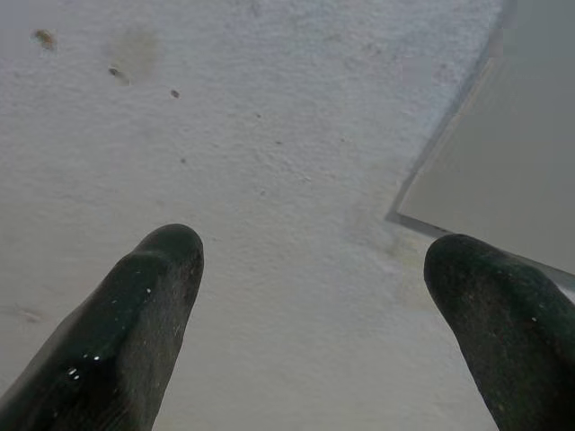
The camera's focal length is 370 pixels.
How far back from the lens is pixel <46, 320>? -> 241 millimetres
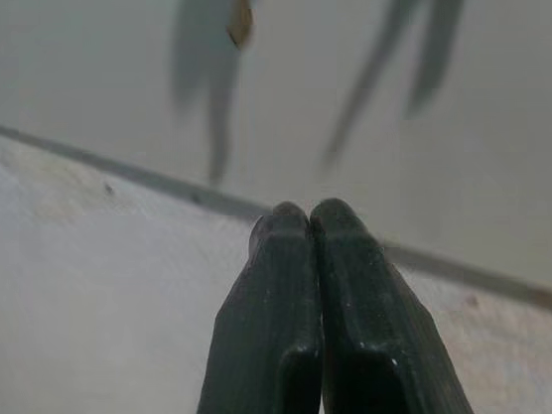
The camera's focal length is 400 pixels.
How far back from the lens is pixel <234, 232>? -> 156 millimetres
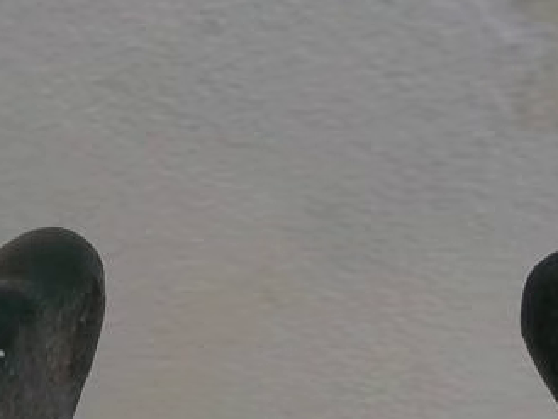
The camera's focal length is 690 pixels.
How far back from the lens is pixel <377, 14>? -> 169 millimetres
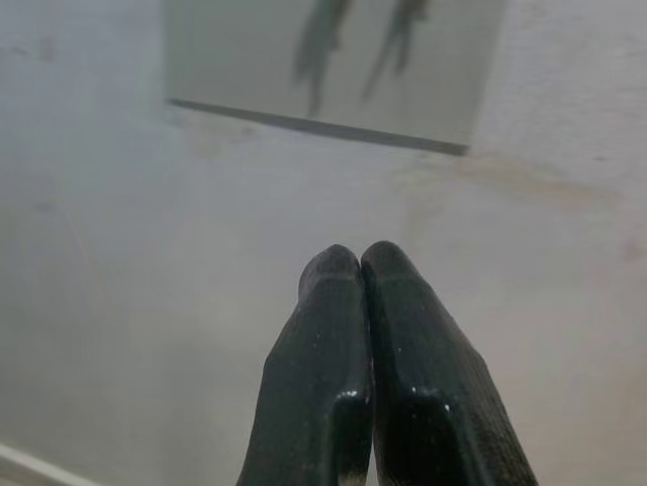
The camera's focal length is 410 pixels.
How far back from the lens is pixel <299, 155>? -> 413 millimetres
